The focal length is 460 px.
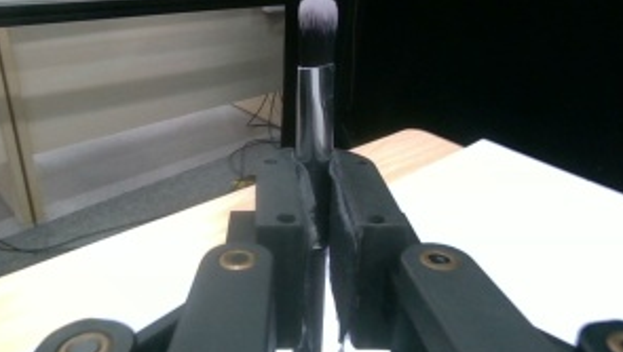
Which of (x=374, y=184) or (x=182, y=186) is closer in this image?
(x=374, y=184)

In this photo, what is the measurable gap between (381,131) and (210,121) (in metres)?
0.866

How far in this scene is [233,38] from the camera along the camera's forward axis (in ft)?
5.567

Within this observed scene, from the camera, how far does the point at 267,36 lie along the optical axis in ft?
5.994

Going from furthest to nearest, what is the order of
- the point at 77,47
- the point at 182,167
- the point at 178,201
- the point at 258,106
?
the point at 258,106 > the point at 182,167 > the point at 178,201 > the point at 77,47

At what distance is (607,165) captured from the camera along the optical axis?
3.838 ft

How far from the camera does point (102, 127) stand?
1.444 meters

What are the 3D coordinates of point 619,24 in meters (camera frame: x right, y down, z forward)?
(0.676, -0.337, 1.059)

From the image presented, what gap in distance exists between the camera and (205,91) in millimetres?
1705

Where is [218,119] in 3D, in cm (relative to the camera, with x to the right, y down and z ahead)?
(-44.6, -27.3, 215.2)

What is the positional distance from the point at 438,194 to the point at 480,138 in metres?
0.983

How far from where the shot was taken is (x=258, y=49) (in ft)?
5.965

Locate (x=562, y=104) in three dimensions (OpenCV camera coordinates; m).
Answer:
(0.623, -0.181, 1.195)

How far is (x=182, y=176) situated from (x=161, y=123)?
0.313m

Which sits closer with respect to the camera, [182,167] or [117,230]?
[117,230]

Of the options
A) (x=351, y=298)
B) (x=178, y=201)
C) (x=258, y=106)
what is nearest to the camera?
(x=351, y=298)

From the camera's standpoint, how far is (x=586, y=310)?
1.175 feet

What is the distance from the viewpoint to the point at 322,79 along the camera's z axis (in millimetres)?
96

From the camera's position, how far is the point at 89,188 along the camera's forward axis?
5.314 feet

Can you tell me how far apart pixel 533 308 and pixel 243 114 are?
6.267 ft

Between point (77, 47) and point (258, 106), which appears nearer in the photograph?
point (77, 47)

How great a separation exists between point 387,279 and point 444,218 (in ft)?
1.259

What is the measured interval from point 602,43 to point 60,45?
1387 millimetres
